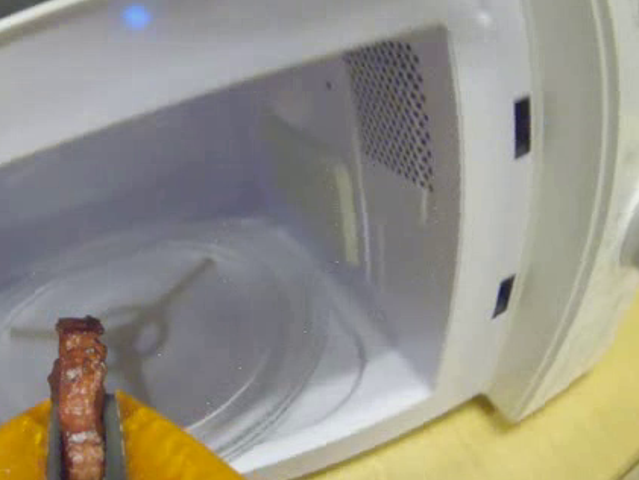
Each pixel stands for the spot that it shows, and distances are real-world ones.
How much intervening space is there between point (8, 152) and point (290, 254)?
0.237 meters

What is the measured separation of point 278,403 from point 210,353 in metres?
0.055

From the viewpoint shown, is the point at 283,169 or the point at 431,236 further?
the point at 283,169

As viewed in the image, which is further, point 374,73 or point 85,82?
point 374,73

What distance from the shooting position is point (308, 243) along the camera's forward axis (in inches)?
11.92

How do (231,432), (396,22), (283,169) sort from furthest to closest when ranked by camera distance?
1. (283,169)
2. (231,432)
3. (396,22)

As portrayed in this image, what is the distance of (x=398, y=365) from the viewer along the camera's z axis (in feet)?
0.774

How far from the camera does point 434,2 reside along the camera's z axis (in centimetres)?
11.7

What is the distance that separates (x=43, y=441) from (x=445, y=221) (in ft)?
0.480

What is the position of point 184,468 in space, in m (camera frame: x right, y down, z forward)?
(-0.025, 0.061, 0.101)

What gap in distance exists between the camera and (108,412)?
0.119 m

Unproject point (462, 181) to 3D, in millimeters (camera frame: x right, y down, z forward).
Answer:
(48, -19, 153)

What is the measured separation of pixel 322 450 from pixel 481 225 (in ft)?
0.422

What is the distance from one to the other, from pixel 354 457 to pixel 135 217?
248 mm

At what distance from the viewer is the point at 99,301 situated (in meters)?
0.292

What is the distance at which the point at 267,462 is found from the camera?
0.200 meters

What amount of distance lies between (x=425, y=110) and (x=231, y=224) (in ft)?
0.748

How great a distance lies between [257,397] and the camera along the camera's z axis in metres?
0.228

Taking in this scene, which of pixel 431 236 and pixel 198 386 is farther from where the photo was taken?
pixel 198 386

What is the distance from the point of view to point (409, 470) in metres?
0.232

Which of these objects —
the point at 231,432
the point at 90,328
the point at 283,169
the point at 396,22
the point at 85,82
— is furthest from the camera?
the point at 283,169

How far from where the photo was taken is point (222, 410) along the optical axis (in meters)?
0.221

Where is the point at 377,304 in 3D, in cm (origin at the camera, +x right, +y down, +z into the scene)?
(3.1, 3.5, 24.4)
